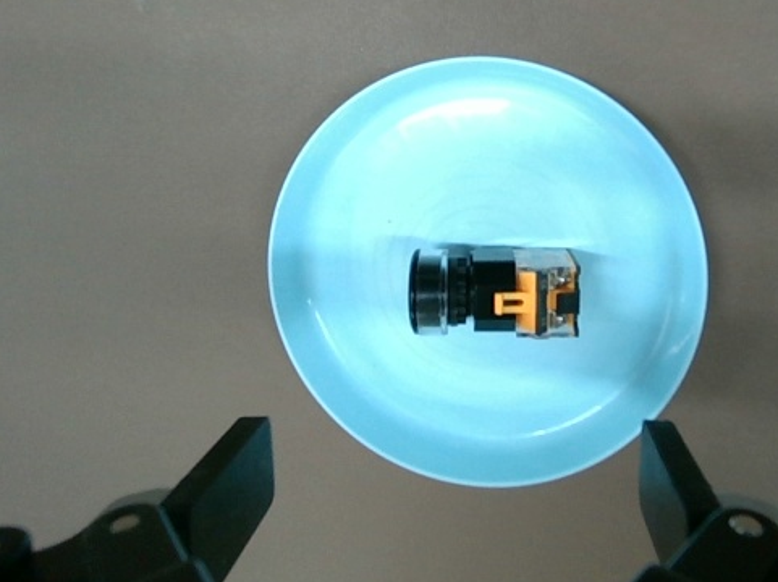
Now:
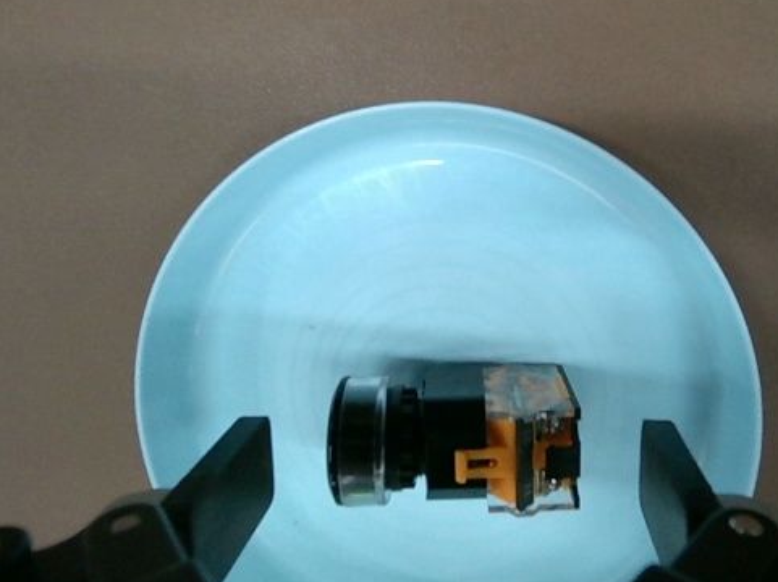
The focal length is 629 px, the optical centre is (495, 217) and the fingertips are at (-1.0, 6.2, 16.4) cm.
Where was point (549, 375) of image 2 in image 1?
[560, 253]
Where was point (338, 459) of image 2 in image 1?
[417, 301]
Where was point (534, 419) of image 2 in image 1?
[549, 272]
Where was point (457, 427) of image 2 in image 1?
[496, 280]
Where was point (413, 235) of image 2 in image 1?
[465, 154]
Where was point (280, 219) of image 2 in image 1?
[369, 143]
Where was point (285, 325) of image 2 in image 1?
[371, 218]
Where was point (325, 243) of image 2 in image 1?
[402, 159]
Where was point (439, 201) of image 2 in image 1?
[486, 130]
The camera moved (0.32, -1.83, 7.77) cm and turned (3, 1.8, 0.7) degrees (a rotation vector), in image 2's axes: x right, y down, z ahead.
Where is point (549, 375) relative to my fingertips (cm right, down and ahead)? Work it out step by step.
In image 1: (560, 253)
Lens distortion: small
Corrected for the turn = (560, 253) rotated by (-3, -1.8, -0.7) degrees = (541, 285)
Disparity in y = 285 - 375 = -90 px
Pixels from centre = 285 - 217 = 68 px
Depth = (focal length · move down - pixels from centre · move ahead) / disparity = (629 · (-1.83) - 68 · 7.77) / (-90) = (-1151.07 - 528.36) / (-90) = -1679.43 / (-90) = 18.7 cm
Right of the camera = (x - centre x) · depth / focal length = (549 - 495) · 18.7 / 629 = 1.6 cm
Down from the camera = (y - centre y) · depth / focal length = (375 - 217) · 18.7 / 629 = 4.7 cm
Offset = (right, down, depth) - fingertips = (1.6, 4.7, 18.7) - (-1.0, 6.2, 16.4) = (2.6, -1.5, 2.3) cm
Between the fingers? no
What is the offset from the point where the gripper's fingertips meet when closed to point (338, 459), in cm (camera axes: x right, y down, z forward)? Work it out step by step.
In image 1: (417, 301)
Lens distortion: small
Corrected for the turn = (417, 301) rotated by (-3, -1.8, -0.7) degrees = (397, 336)
Disparity in y = 336 - 459 = -123 px
Pixels from centre = 336 - 217 = 119 px
Depth = (focal length · move down - pixels from centre · move ahead) / disparity = (629 · (-1.83) - 119 · 7.77) / (-123) = (-1151.07 - 924.63) / (-123) = -2075.7 / (-123) = 16.9 cm
Right of the camera = (x - centre x) · depth / focal length = (338 - 495) · 16.9 / 629 = -4.2 cm
Down from the camera = (y - centre y) · depth / focal length = (459 - 217) · 16.9 / 629 = 6.5 cm
Offset = (right, down, depth) - fingertips = (-4.2, 6.5, 16.9) - (-1.0, 6.2, 16.4) = (-3.2, 0.3, 0.5) cm
Between the fingers? maybe
